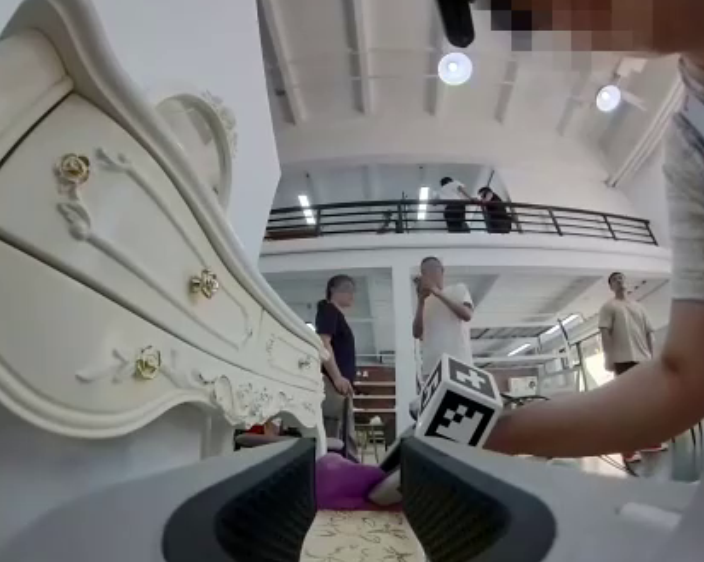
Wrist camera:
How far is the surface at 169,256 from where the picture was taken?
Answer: Somewhere near 212 millimetres.
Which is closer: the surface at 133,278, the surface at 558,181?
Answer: That's the surface at 133,278.
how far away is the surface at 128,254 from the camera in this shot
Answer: Approximately 161 millimetres.
